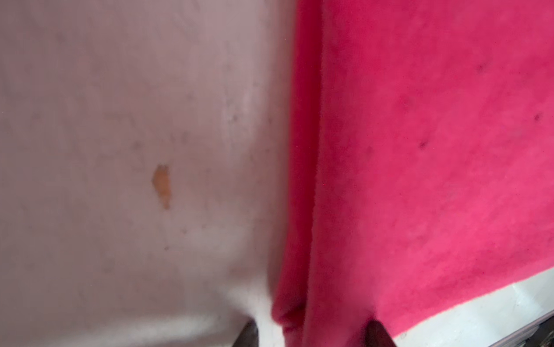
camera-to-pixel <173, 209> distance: 64 mm
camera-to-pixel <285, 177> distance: 68 mm
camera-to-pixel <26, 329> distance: 68 mm
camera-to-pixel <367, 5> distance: 46 mm
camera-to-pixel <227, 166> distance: 62 mm
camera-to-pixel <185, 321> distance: 85 mm
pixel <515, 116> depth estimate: 62 mm
